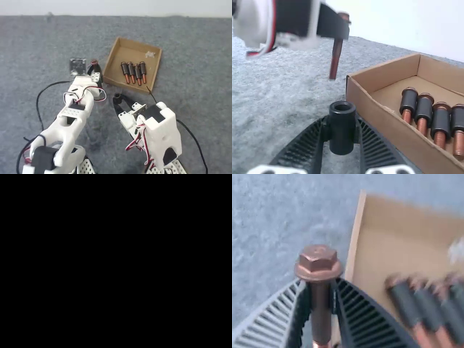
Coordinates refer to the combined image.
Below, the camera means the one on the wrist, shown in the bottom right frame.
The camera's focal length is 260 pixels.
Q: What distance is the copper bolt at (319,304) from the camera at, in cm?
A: roughly 11.6 centimetres
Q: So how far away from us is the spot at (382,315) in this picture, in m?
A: roughly 0.096 metres
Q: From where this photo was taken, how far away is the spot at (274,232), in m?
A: roughly 0.252 metres
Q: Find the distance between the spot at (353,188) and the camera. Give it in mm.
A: roughly 320 millimetres
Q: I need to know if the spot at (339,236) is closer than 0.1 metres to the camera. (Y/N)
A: N
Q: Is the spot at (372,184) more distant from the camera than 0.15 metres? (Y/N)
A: Y
